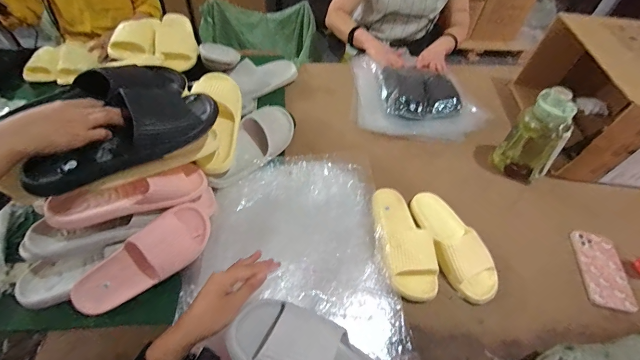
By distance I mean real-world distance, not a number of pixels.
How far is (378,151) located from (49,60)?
3.243 feet

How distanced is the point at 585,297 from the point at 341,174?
1.701 feet

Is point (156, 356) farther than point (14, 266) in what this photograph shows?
No

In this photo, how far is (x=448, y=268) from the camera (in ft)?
1.930

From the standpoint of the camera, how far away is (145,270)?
0.531 m

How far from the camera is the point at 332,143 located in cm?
82.8

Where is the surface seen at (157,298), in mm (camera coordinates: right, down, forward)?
(-286, 208, 544)

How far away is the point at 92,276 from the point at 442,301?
60.4 cm

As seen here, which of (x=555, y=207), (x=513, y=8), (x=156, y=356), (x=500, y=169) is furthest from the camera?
(x=513, y=8)

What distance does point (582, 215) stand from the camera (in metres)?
0.666

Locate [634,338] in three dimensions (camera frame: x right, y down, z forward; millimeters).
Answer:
(493, 248, 484)

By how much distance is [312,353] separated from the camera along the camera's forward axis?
1.198ft

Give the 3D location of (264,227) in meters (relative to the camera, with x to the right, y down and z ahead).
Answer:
(-0.109, 0.094, 0.613)

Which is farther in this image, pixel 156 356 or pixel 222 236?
pixel 222 236

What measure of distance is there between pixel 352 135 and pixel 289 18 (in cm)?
79.3

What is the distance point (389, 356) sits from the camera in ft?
1.630

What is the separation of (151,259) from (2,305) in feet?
0.850

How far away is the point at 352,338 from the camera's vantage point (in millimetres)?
510

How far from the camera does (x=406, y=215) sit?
2.063 feet

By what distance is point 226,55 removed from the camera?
84.5cm

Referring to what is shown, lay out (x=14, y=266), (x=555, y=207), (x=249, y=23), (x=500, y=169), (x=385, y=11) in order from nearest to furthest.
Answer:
1. (x=14, y=266)
2. (x=555, y=207)
3. (x=500, y=169)
4. (x=385, y=11)
5. (x=249, y=23)

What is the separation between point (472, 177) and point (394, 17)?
0.694m

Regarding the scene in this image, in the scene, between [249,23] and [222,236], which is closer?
[222,236]
